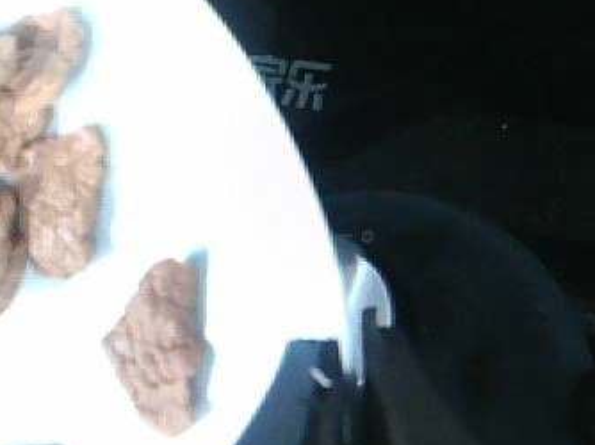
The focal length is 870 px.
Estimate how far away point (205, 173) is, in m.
0.126
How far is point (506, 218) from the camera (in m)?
0.230
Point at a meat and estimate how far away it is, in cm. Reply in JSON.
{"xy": [154, 347], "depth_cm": 13.1}
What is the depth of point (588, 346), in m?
0.214
